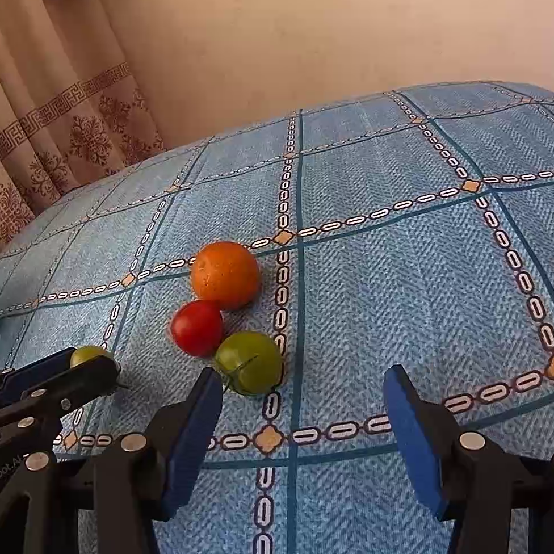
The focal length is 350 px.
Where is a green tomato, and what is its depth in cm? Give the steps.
Pixel: (250, 361)
Opposite edges: (231, 334), (269, 389)
Size in the image = √((269 - 231)² + (389 - 334)²) = 67 px
Real size ≈ 2.9 cm
Distance from the camera = focal length · real size / size in the image = 350 · 2.9 / 67 = 15.1 cm
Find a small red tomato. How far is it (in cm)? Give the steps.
Pixel: (197, 328)
Opposite edges: (196, 300), (196, 356)
Size in the image = 356 - 300 = 56 px
Real size ≈ 2.8 cm
Distance from the camera = focal length · real size / size in the image = 350 · 2.8 / 56 = 17.5 cm
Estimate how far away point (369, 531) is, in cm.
10.1
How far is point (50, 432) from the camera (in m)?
0.10
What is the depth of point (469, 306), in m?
0.15
